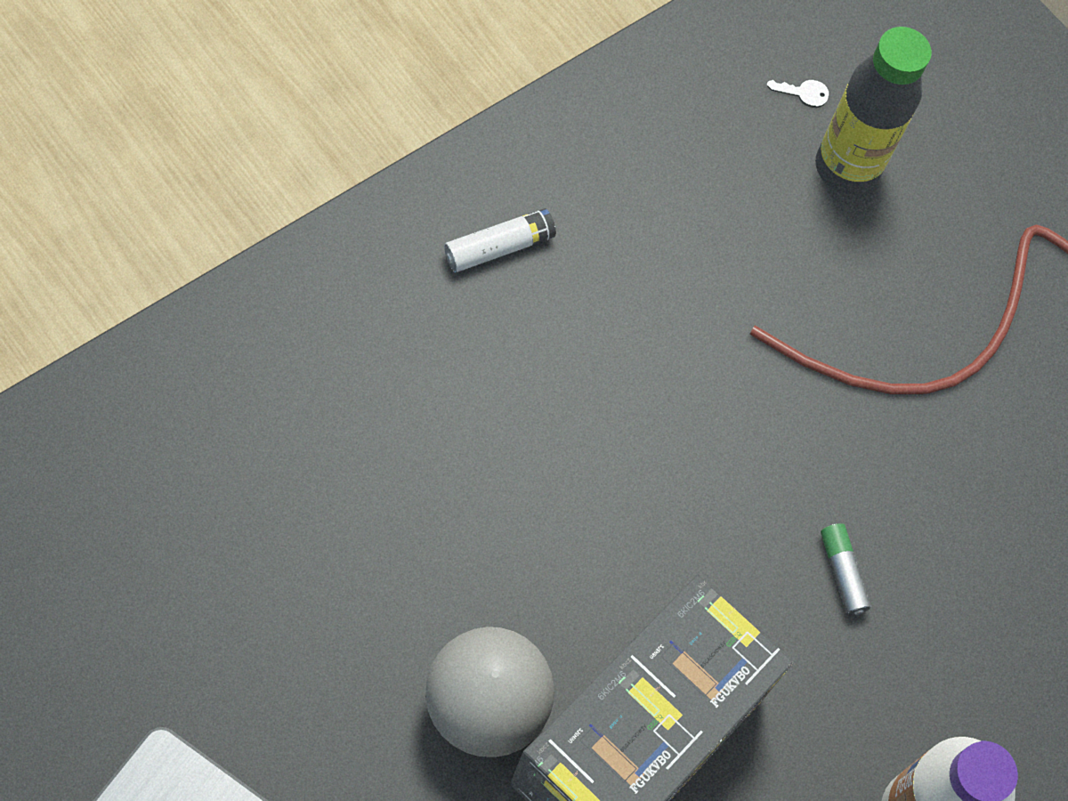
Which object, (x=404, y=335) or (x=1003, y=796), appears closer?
(x=1003, y=796)

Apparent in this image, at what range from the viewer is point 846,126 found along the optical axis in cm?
109.6

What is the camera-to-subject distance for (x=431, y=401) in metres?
1.063

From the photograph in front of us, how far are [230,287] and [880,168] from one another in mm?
397

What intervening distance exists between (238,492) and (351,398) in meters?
0.085

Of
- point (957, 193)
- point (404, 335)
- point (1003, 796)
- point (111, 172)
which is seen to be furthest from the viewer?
point (111, 172)

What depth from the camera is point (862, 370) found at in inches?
43.27

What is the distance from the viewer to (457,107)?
1.921 meters

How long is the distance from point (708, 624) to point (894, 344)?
252mm

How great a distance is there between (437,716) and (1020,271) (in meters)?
0.459

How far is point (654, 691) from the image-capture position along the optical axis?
0.929 metres

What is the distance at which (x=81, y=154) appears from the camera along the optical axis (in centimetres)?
185.3

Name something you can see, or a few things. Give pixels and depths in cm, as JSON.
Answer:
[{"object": "key", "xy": [804, 92], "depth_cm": 117.2}]

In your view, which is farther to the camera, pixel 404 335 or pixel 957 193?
pixel 957 193

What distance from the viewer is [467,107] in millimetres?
1922

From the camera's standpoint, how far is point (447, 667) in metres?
0.942

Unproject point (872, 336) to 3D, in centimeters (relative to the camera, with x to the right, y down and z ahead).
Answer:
(20.2, -3.8, 110.9)

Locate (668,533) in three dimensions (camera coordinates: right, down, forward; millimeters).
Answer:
(76, 75, 1045)
